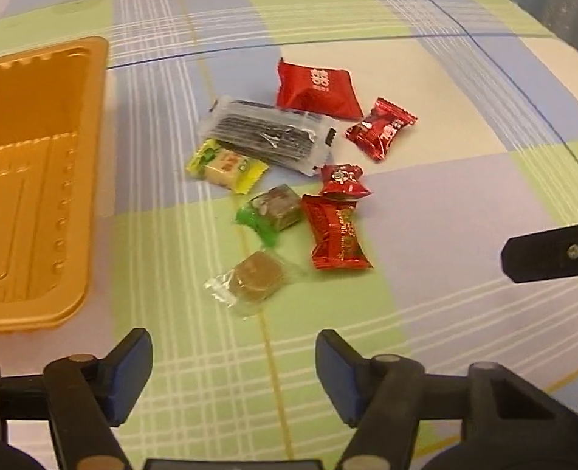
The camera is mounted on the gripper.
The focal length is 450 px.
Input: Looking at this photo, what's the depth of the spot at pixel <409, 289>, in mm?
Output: 248 mm
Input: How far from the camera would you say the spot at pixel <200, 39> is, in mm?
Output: 390 mm
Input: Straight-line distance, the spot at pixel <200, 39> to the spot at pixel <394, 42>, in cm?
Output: 18.9 cm
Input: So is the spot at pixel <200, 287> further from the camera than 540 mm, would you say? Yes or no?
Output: No
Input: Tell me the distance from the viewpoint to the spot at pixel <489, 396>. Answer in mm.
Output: 81 mm
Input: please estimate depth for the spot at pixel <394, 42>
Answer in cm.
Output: 41.2 cm
